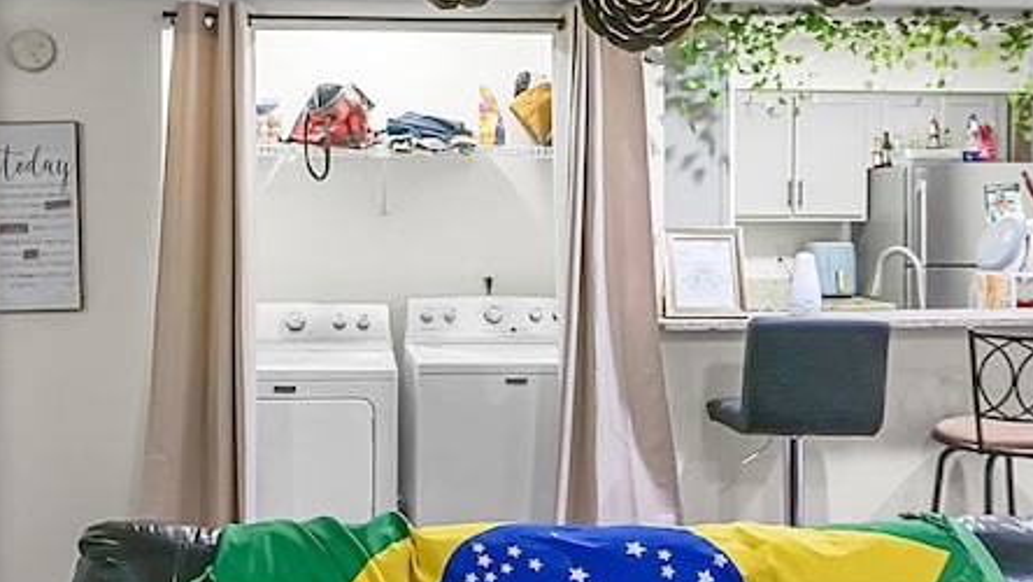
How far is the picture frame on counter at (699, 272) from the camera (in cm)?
409.0
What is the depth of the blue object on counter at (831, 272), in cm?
663.9
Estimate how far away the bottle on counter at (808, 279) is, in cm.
424.6
